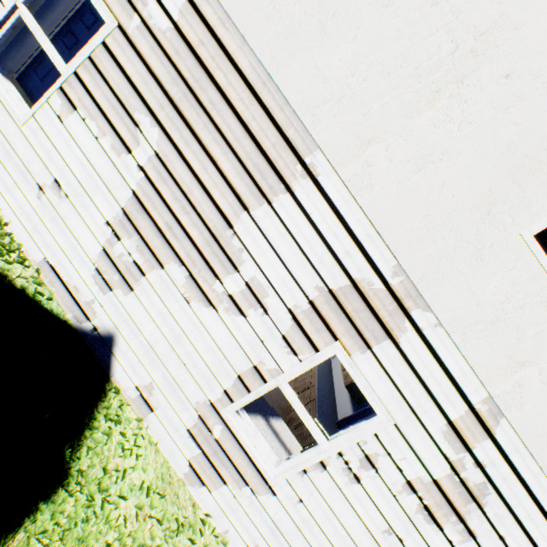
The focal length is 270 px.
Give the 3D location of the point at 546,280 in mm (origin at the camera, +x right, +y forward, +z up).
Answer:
(2480, 2484, -66)

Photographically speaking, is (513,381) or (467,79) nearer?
(467,79)

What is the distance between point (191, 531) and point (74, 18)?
824 cm

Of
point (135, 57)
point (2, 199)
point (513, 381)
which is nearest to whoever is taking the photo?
point (513, 381)

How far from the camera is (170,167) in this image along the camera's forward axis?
2.92 metres

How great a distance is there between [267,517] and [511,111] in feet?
16.0

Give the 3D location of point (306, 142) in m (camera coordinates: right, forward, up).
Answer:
(0.32, 2.67, 1.28)

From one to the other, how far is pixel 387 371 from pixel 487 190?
1946mm

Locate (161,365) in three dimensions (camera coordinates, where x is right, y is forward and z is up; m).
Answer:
(-1.31, 3.22, -1.08)

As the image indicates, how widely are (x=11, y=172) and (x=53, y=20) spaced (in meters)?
3.80

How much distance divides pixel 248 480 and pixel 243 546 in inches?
35.5

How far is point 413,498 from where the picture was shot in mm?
2922

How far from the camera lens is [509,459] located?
2717 millimetres

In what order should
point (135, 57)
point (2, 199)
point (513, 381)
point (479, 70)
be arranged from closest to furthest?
point (479, 70) < point (513, 381) < point (135, 57) < point (2, 199)

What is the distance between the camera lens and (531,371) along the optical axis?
102 inches

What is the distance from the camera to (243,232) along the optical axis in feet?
9.44

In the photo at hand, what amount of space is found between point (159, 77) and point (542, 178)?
375 cm

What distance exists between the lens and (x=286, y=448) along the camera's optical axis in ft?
13.1

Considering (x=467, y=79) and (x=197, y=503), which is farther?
(x=197, y=503)

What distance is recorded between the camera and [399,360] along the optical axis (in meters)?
2.78

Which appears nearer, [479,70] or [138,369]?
[479,70]

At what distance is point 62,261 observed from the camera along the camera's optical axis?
3.26 m

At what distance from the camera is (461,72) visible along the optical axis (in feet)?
7.88
